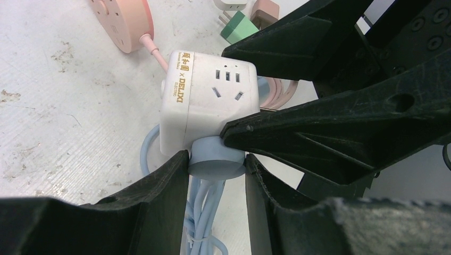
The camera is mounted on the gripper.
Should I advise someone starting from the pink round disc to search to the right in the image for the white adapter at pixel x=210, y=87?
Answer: yes
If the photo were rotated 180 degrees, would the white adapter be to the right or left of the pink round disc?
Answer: left
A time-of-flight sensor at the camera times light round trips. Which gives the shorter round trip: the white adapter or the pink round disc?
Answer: the white adapter
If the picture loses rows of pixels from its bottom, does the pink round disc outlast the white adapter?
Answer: yes
